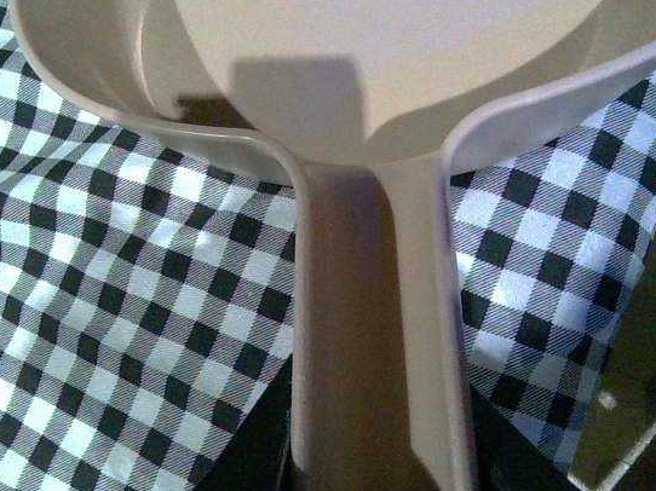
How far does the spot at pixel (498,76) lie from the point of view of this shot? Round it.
15 cm
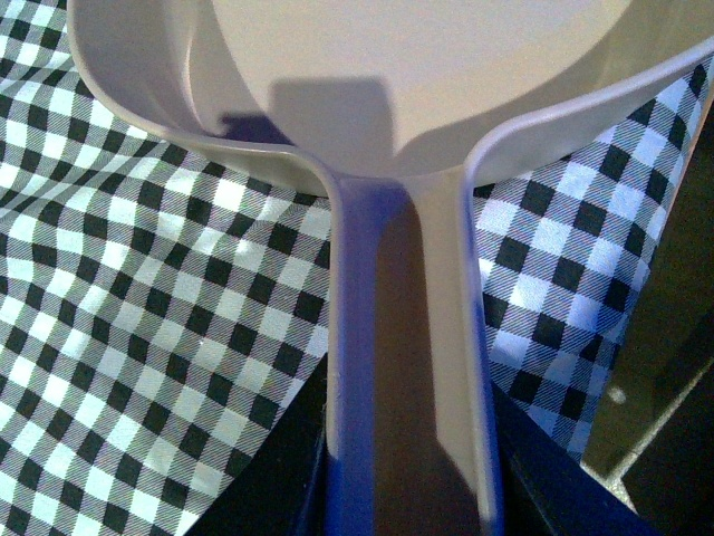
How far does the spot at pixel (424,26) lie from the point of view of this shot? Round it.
17 cm
